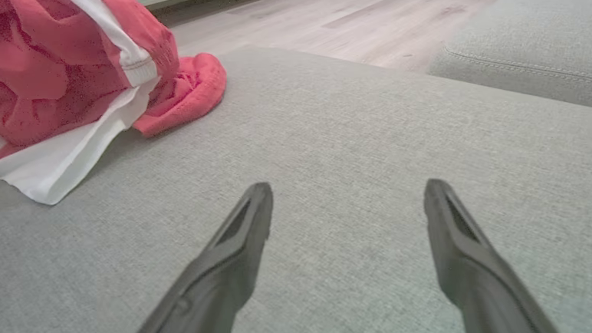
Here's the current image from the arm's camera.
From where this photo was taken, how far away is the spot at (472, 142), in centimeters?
Roughly 23.2 centimeters.

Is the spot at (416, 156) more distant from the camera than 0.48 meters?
nope

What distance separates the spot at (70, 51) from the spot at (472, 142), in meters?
Approximately 0.289 meters.

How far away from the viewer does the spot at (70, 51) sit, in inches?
Roughly 11.4 inches.

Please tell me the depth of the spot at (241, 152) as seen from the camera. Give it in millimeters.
Close to 265 millimeters.

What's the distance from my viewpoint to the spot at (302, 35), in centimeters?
173.4 centimeters.

